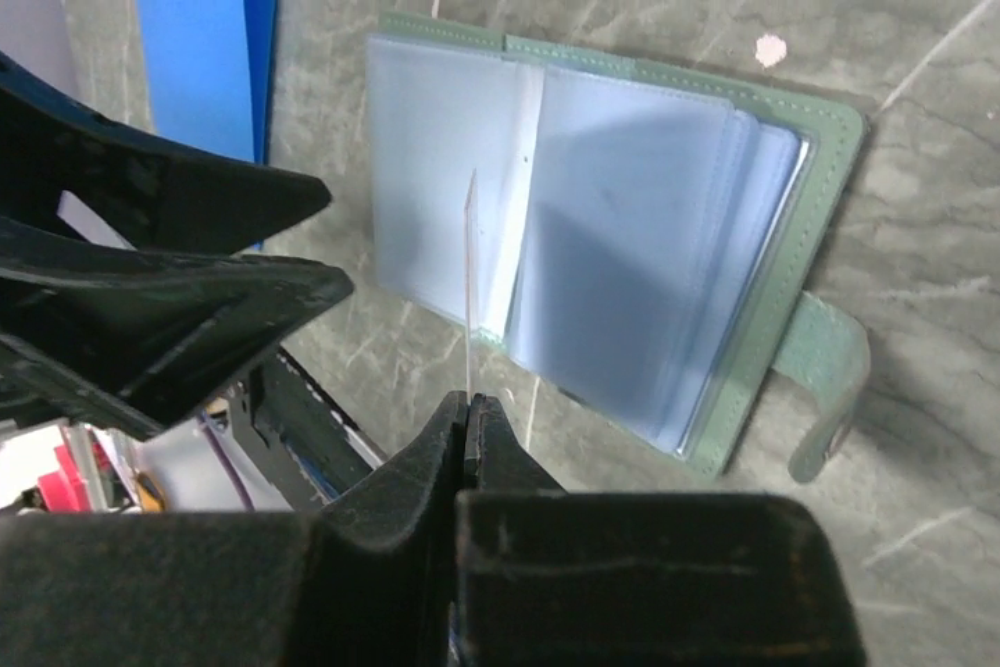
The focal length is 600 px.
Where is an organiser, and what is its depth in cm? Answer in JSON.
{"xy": [657, 173], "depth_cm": 15.2}
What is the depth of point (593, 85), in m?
0.156
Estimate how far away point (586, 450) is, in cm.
21.0
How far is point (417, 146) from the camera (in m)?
0.219
